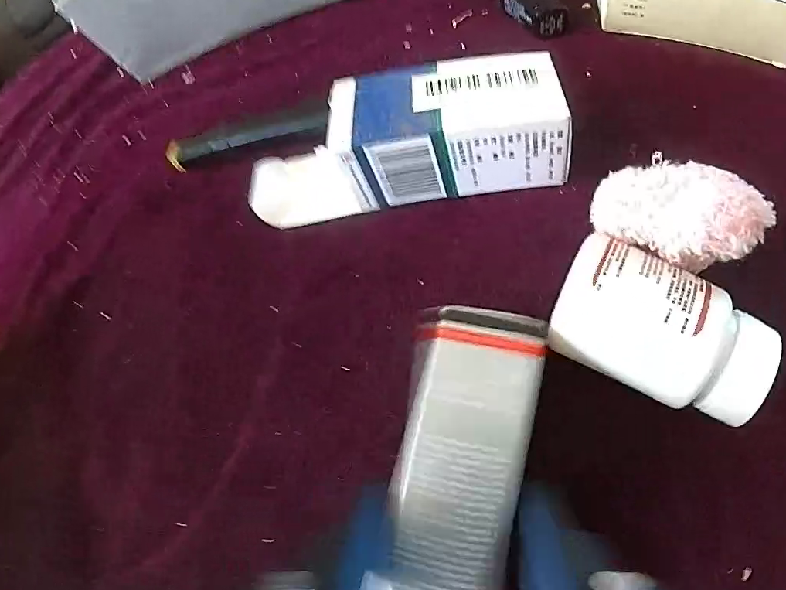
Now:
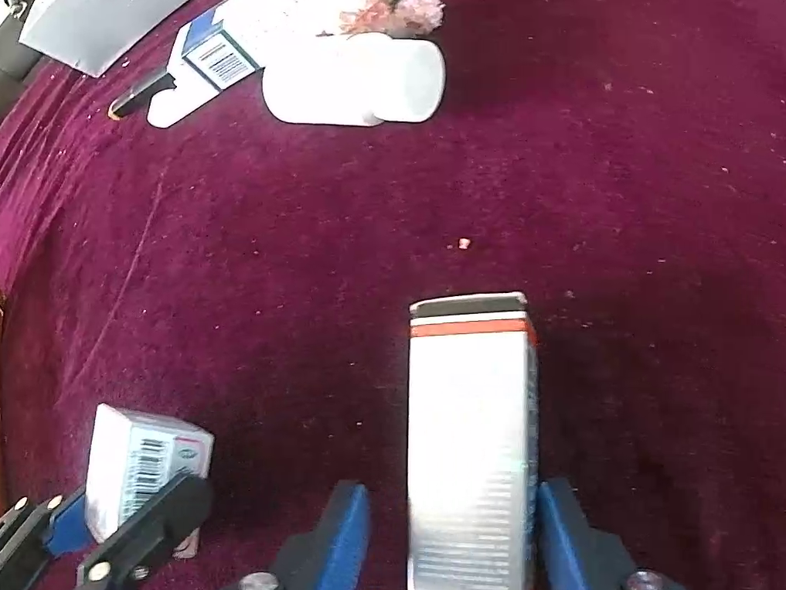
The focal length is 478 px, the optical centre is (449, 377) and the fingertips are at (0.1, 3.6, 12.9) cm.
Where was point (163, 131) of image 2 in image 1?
[274, 232]
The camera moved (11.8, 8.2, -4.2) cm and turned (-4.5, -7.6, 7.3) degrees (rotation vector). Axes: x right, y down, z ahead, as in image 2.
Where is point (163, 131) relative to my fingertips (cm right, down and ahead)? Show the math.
Match in image 1: (274, 232)
Lens distortion: too large to triangulate
Depth by eye ~ 21.6 cm
Right of the camera ~ -16.8 cm
Down from the camera ~ -14.5 cm
Offset = (right, down, depth) - fingertips = (-16.8, -14.5, 21.6) - (0.1, 3.6, 12.9) = (-16.9, -18.1, 8.7) cm
Is that point where the fingertips would close? no
